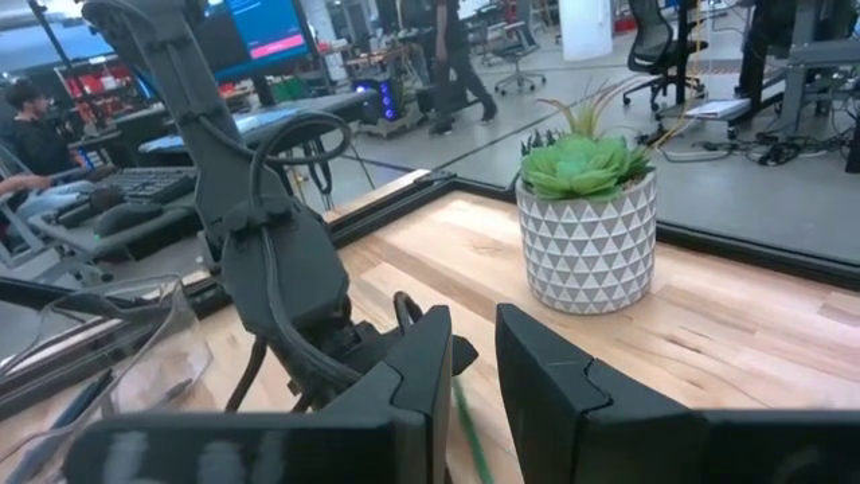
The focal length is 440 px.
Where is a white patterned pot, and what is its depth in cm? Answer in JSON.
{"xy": [589, 239], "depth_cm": 39.5}
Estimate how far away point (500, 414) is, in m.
0.360
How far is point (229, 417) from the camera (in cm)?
3.5
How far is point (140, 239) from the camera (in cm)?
83.7
